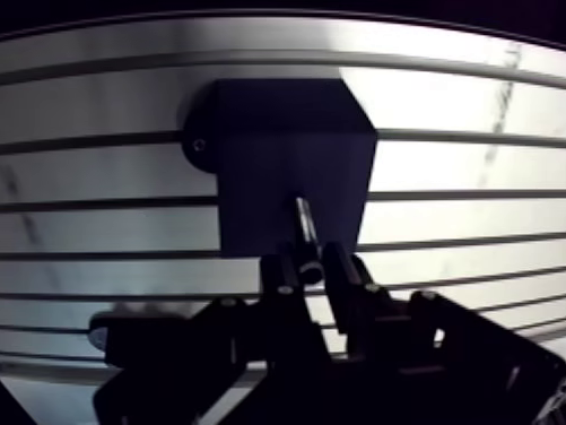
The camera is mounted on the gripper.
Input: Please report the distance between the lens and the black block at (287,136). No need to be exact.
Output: 19 cm
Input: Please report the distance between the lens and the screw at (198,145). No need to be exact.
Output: 25 cm
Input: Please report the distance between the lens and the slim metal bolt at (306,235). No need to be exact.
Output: 19 cm
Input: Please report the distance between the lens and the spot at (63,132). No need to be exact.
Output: 24 cm
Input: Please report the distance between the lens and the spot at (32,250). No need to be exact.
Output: 30 cm
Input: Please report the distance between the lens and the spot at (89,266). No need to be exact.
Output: 32 cm
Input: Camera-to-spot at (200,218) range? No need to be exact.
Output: 30 cm
